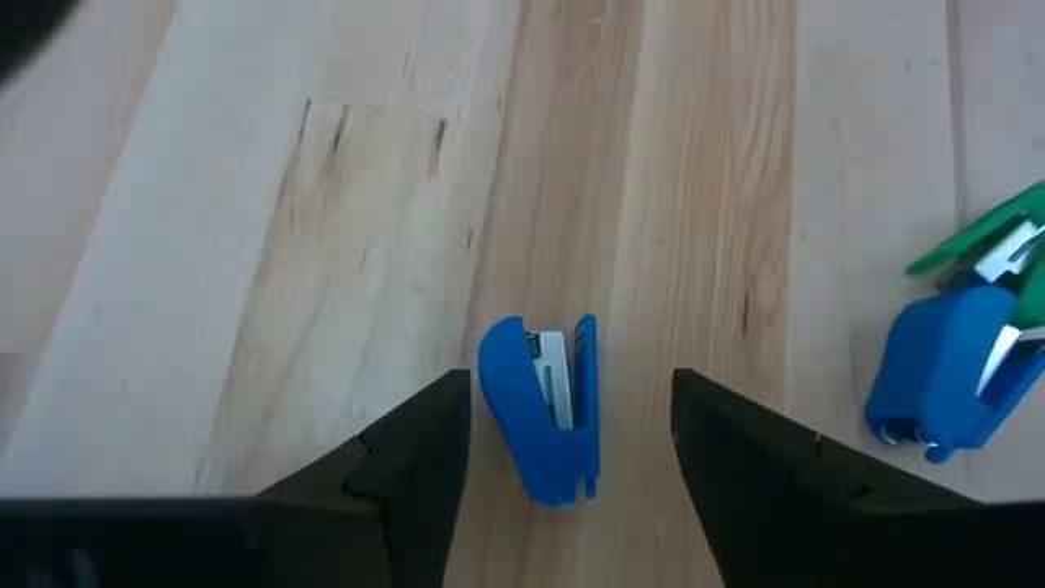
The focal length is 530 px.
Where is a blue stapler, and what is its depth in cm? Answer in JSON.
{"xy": [542, 400], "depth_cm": 10.7}
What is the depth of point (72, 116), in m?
0.139
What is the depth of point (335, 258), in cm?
13.1
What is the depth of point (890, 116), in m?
0.143
